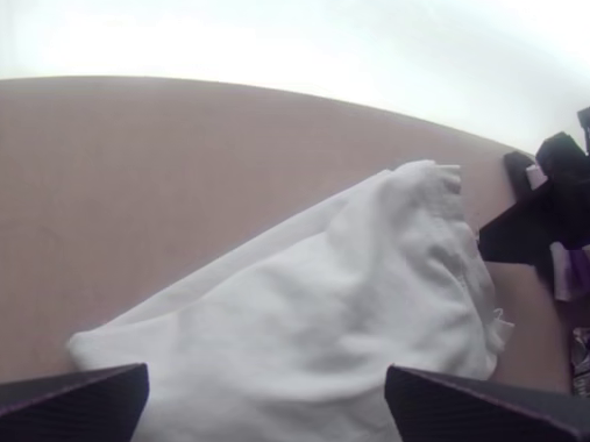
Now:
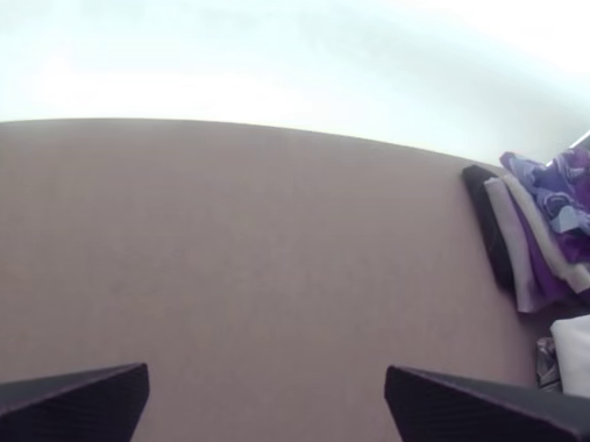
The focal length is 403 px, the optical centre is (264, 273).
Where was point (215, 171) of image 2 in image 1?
[265, 137]
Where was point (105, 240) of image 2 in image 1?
[149, 202]
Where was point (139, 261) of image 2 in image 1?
[186, 225]
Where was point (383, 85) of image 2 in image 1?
[425, 65]
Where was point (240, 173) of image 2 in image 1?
[289, 141]
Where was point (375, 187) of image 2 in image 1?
hidden
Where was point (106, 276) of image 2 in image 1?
[150, 240]
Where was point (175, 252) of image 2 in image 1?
[224, 219]
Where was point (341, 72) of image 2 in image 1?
[384, 49]
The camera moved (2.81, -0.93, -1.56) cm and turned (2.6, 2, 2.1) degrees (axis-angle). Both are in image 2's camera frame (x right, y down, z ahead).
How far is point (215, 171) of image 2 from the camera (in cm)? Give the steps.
Same point in image 1: (265, 137)
Lens distortion: small
Corrected for the turn = (265, 137) rotated by (-2.6, -2, -2.1) degrees = (246, 157)
Shift in x = 246 - 215 = 31 px
Pixels from centre = 246 - 264 = -18 px
Depth = (focal length * move right - pixels from centre * move ahead) / shift = (403 * 2.81 - (-18) * (-1.56)) / 31 = (1132.43 - 28.08) / 31 = 1104.35 / 31 = 35.6 cm
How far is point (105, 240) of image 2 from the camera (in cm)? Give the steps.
Same point in image 1: (149, 202)
Lens distortion: too large to triangulate
Depth by eye: about 28.3 cm
